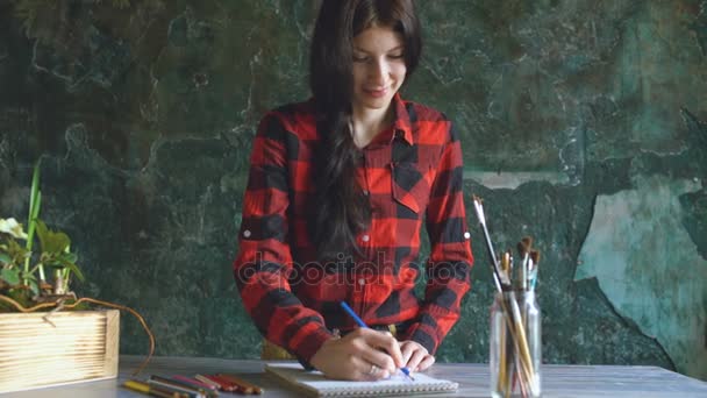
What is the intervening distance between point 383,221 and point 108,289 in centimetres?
163

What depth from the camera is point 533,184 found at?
8.87ft

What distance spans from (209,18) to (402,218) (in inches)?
61.3

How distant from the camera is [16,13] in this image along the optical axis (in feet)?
9.87

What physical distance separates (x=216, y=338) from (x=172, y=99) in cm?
100

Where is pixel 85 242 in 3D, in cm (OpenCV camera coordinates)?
(-112, 18, 292)

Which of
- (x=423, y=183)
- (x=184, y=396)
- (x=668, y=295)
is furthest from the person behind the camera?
(x=668, y=295)

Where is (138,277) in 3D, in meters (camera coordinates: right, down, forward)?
(-0.89, 0.33, 2.89)

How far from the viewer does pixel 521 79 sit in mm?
2725

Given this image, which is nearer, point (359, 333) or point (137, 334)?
point (359, 333)

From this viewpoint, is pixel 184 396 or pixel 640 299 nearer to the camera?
pixel 184 396

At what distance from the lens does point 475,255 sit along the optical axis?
108 inches

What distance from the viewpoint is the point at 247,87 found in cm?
286

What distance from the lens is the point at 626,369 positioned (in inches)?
59.4

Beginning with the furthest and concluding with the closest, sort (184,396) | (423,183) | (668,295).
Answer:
(668,295), (423,183), (184,396)

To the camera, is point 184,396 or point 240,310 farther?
point 240,310

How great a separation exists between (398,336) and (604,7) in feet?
5.68

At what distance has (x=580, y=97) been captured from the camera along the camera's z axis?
2695 mm

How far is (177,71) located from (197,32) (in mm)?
183

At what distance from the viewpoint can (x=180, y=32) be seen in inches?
114

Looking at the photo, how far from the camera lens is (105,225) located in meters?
2.91

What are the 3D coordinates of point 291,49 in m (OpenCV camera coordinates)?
(-0.25, -0.61, 2.85)

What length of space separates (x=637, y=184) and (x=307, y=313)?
171cm
